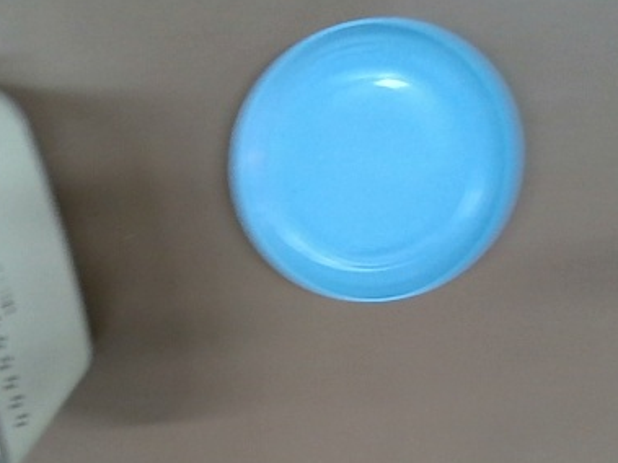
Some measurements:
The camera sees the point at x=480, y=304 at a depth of 506 mm.
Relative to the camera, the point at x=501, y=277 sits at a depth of 500 mm.
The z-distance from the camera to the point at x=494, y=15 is 451 mm.
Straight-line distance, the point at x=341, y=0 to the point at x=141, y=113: 161 mm.
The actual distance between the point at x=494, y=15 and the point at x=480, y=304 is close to 210 mm.
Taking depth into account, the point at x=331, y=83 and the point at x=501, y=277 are 198 mm apart.
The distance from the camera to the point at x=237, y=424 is 533 mm.
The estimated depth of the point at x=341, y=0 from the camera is 448 mm.
